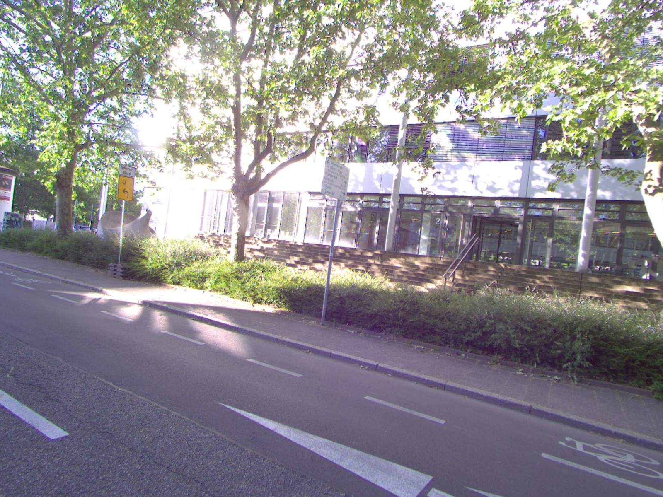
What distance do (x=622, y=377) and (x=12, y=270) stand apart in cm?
1632

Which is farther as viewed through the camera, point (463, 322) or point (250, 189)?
point (250, 189)

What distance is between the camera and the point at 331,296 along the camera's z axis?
9.81 metres

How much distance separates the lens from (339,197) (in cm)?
922

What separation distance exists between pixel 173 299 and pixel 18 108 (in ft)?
41.3

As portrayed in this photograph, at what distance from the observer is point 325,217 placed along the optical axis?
25190mm

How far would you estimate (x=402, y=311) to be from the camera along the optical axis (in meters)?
8.78

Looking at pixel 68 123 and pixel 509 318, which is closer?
pixel 509 318

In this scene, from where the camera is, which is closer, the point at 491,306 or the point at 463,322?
the point at 491,306

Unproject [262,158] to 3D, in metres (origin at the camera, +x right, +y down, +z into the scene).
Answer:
(-2.01, -2.49, 11.84)

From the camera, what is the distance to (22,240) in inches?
695

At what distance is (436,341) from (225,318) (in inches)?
175

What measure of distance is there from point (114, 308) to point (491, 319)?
25.2 ft

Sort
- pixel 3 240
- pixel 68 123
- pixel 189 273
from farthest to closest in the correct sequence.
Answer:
pixel 3 240
pixel 68 123
pixel 189 273

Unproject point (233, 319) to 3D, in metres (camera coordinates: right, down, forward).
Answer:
(-2.14, 1.48, 8.84)

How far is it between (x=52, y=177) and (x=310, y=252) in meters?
11.3

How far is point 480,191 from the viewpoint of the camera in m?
20.4

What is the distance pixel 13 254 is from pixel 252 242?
10.2 metres

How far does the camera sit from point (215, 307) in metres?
9.82

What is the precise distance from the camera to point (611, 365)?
6733mm

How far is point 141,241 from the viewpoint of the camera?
14693 mm

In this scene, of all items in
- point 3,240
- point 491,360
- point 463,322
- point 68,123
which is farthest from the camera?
point 3,240

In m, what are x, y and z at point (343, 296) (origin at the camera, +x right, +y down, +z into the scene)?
(0.28, 1.08, 9.52)
